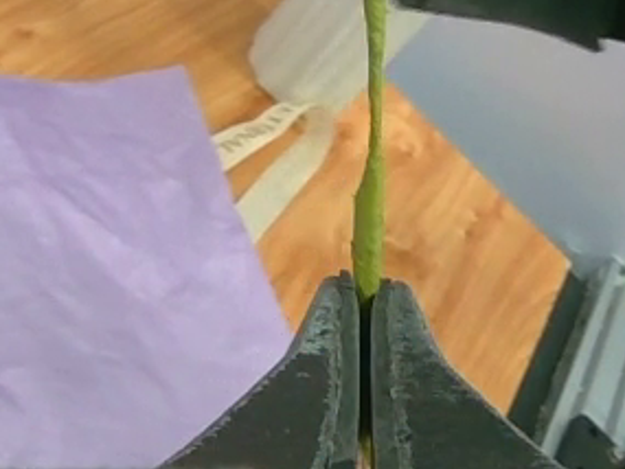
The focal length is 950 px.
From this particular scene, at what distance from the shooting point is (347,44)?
0.614 metres

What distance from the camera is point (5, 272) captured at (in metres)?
0.445

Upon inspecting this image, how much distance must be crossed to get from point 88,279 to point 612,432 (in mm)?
392

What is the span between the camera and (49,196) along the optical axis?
48.4 centimetres

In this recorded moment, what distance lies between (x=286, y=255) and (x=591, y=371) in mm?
265

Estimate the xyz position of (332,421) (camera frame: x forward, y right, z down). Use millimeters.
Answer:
(91, 2, 18)

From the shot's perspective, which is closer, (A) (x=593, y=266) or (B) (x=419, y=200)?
(B) (x=419, y=200)

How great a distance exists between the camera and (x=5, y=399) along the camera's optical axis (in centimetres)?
40.8

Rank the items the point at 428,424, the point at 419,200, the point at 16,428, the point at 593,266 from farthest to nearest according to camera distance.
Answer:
the point at 593,266, the point at 419,200, the point at 16,428, the point at 428,424

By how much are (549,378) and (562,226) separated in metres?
0.194

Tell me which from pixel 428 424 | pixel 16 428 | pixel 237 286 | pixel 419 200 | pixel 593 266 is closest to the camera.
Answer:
pixel 428 424

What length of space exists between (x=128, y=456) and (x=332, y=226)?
22.8 centimetres

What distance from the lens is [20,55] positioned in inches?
21.20

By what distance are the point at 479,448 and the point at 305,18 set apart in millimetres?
560

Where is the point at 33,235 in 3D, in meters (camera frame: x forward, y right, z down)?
(0.465, -0.133, 0.000)

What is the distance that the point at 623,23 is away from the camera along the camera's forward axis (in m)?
0.223

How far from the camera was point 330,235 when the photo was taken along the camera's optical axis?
605 millimetres

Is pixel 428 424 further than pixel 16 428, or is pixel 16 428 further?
pixel 16 428

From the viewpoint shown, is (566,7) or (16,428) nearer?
(566,7)

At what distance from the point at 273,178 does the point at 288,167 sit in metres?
0.021

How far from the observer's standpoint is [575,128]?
76.7 cm

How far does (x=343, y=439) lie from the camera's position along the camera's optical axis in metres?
0.089

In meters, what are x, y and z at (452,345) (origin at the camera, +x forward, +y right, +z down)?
(0.614, 0.092, 0.071)
